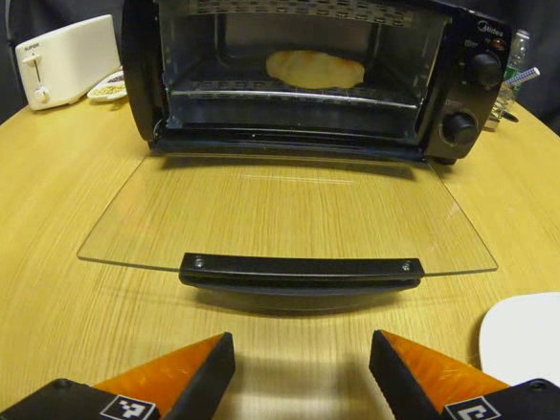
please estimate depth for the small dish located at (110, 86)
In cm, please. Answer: Around 39.3 centimetres.
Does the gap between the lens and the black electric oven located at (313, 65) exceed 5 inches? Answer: yes
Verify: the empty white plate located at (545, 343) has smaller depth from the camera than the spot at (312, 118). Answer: yes
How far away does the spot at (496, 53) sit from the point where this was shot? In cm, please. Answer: About 17.1 centimetres from the camera.
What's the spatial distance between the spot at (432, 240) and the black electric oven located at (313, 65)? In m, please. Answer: I'd say 0.197 metres.
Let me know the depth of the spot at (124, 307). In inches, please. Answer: 6.3 inches or so.
